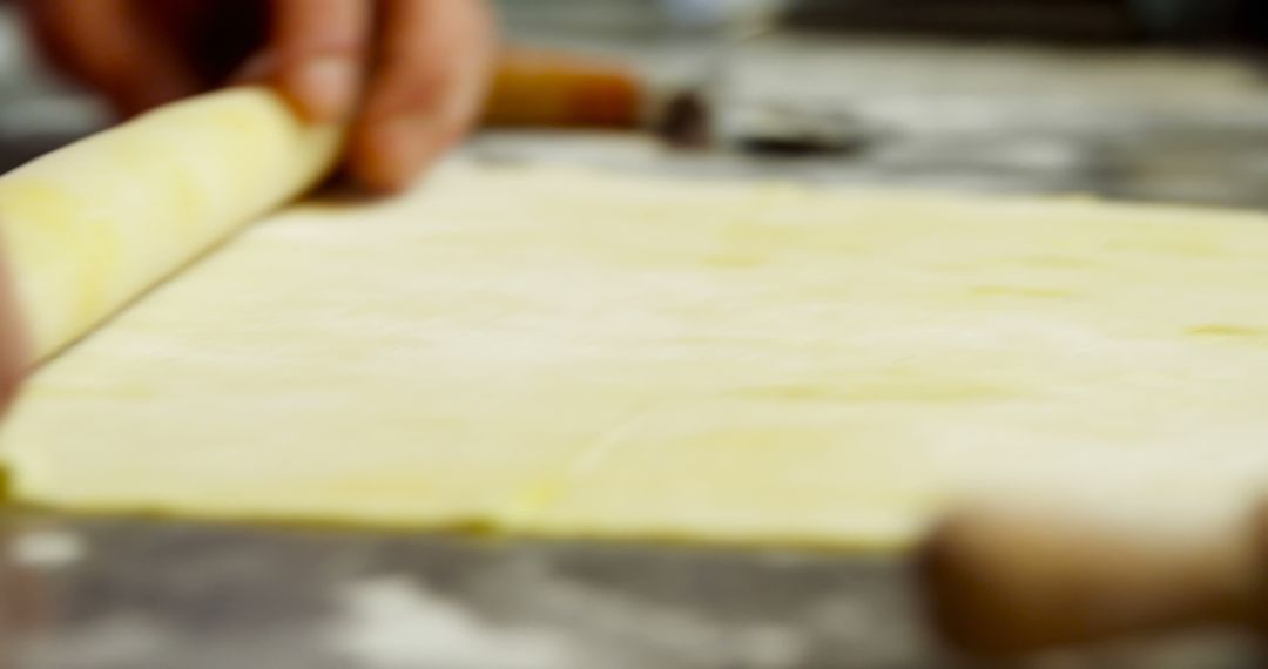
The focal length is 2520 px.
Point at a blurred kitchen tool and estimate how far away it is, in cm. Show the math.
Pixel: (565, 92)
Endpoints: (491, 89), (647, 96)
Apparent size = sqrt((647 - 491)**2 + (96 - 89)**2) = 156 px
Physical size ~ 8.5 cm
Depth = focal length * physical size / apparent size = 2520 * 8.5 / 156 = 137.3 cm
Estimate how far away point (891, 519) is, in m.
0.80
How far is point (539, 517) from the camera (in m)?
0.80
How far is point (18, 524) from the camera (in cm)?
80.6
